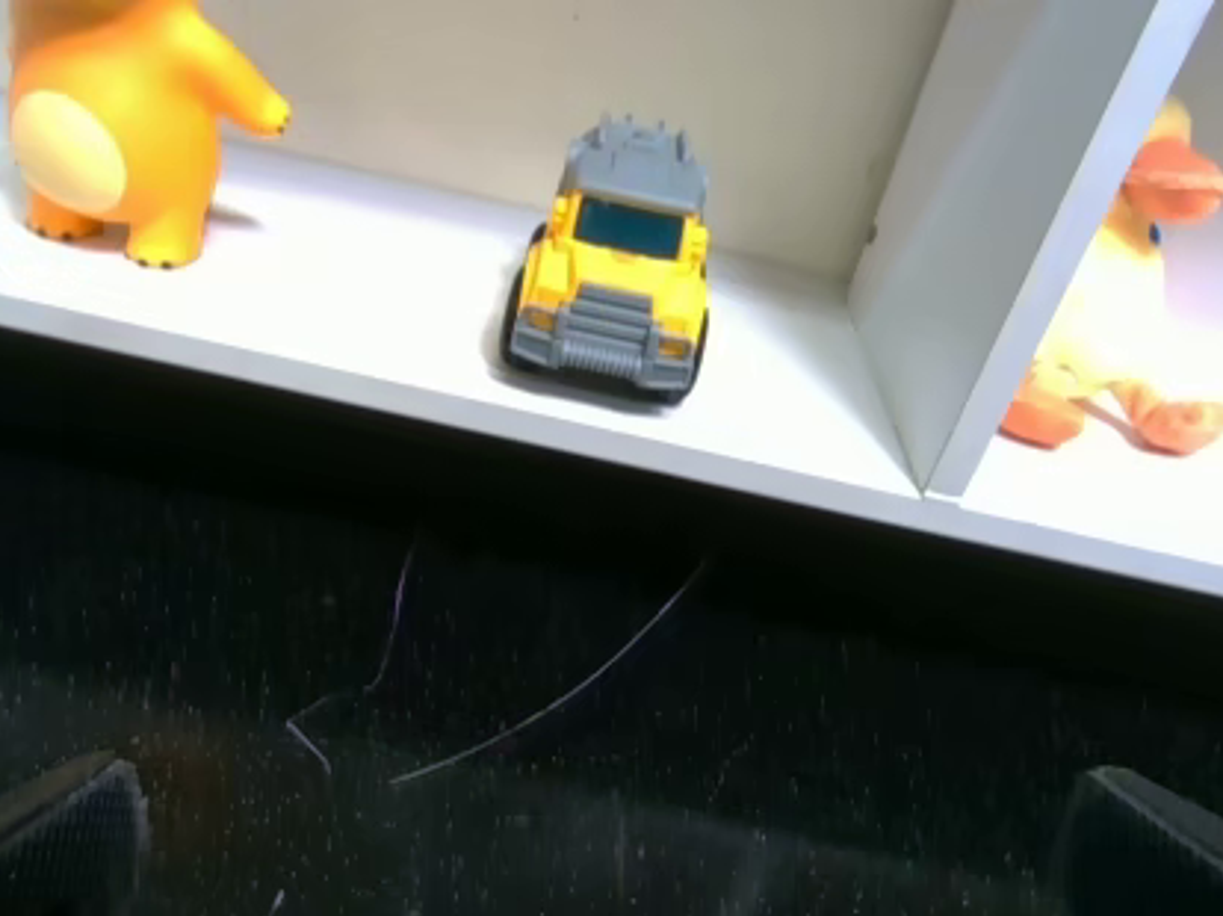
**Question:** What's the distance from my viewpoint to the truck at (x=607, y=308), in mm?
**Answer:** Roughly 270 millimeters

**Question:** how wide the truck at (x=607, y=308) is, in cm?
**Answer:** Roughly 5.3 centimeters

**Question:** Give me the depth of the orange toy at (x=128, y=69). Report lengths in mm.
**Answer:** Roughly 287 millimeters

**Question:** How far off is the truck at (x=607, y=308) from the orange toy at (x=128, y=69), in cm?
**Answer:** Roughly 16.3 centimeters

